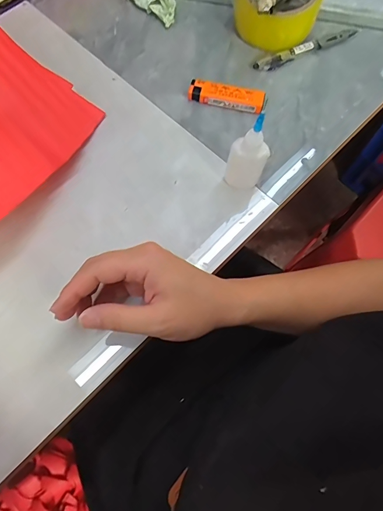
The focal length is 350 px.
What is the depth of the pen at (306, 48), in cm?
39.7
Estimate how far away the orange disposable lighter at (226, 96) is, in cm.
37.2
